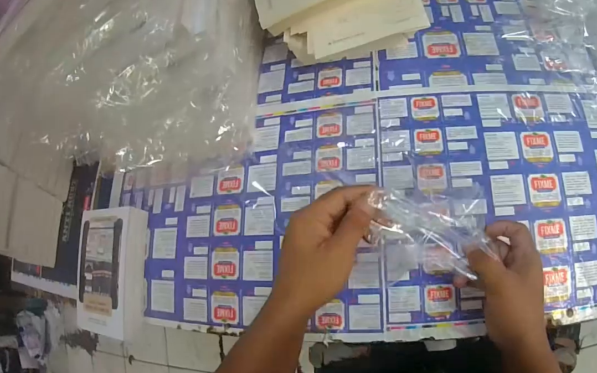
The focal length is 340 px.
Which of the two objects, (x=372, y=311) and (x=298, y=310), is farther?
(x=372, y=311)

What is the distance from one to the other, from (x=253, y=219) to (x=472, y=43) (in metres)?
0.40

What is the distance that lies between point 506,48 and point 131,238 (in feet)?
2.05

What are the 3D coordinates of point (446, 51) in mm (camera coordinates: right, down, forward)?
(205, -201, 434)

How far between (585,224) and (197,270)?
518 millimetres

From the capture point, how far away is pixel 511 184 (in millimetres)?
352

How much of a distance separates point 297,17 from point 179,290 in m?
0.42

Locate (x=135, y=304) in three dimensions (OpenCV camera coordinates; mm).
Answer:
(-252, 167, 449)

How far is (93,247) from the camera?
1.613ft

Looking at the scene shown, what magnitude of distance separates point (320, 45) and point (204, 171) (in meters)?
0.25

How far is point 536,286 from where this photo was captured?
24.1 centimetres

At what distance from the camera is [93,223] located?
50.3 centimetres

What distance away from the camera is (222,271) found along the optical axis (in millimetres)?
443

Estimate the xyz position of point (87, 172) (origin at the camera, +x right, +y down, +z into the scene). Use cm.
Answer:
(-44.7, -3.6, 61.4)

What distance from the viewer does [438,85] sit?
421 mm

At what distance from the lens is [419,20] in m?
0.38

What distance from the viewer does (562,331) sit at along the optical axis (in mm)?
389

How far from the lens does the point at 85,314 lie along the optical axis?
0.46 meters

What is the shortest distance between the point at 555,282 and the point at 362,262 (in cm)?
23.8
